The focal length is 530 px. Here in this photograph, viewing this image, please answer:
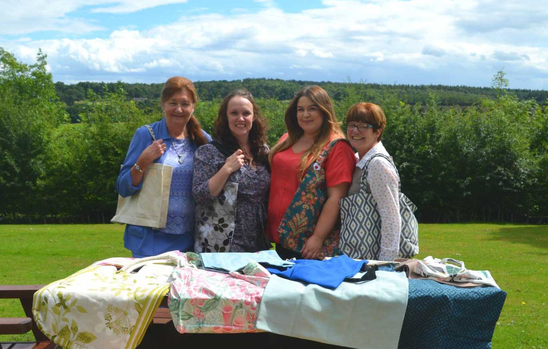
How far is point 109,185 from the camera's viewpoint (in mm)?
26219

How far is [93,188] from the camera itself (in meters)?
26.5

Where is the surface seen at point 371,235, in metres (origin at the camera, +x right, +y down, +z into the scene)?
(0.67, 0.42, 3.65)

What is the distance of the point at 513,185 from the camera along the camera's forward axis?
2497 cm

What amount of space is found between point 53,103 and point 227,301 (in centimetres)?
4827

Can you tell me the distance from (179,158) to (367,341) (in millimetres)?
1930

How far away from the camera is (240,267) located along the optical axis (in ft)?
10.6

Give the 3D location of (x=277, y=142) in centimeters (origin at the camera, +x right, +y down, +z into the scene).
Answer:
(3, -25, 423)

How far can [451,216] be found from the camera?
27.0 metres

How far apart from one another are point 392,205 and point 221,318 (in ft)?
4.51

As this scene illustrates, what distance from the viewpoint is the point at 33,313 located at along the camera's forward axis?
313 cm

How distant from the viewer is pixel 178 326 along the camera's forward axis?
291 cm

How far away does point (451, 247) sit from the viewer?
1513 cm

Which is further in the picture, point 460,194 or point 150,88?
point 150,88

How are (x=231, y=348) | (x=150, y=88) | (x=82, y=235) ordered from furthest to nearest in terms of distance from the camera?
1. (x=150, y=88)
2. (x=82, y=235)
3. (x=231, y=348)

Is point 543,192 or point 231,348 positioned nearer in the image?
point 231,348

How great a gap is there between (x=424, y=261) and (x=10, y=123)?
97.4 ft

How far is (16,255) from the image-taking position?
41.1 ft

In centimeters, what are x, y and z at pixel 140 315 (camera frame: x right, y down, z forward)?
(-74, 78, 297)

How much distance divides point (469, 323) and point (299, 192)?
4.61ft

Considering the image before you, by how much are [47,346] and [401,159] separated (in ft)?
77.1

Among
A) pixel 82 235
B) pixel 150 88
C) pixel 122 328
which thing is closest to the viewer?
pixel 122 328
